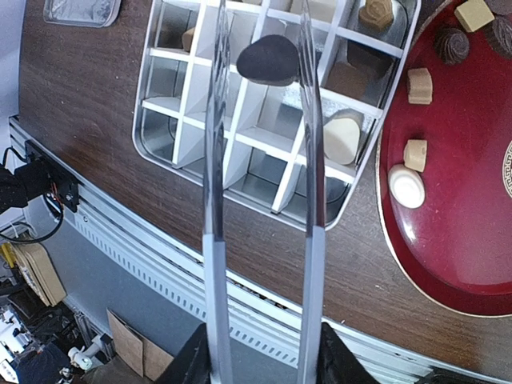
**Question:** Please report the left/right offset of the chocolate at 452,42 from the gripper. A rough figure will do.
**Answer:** 13 centimeters to the right.

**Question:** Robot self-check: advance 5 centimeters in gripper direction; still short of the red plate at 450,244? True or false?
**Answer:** True.

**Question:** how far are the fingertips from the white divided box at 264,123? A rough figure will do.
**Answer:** 17 centimeters.

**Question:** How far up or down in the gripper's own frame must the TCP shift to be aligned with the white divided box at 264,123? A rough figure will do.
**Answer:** 5 centimeters up.

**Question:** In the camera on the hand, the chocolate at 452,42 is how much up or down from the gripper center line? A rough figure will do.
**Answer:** 13 centimeters up.

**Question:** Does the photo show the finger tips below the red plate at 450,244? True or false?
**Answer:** True.

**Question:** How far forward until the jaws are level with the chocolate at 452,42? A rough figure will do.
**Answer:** 10 centimeters.

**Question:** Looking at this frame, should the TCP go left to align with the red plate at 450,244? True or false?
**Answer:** False.

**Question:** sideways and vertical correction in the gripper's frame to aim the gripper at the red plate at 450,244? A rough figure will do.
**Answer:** 17 centimeters to the right; 4 centimeters down.

